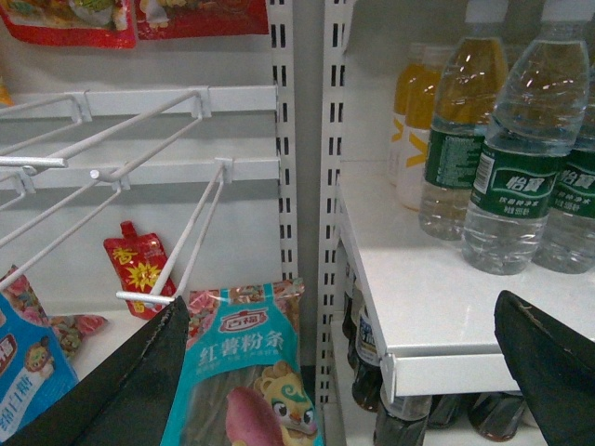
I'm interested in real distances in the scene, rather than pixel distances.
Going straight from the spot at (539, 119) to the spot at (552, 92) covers 0.8 inches.
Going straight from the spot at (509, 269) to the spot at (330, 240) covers 12.8 inches.
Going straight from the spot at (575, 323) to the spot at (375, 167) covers 13.2 inches.
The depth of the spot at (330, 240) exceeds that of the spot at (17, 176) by 6.1 inches.
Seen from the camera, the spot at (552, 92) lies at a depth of 10.7 inches.
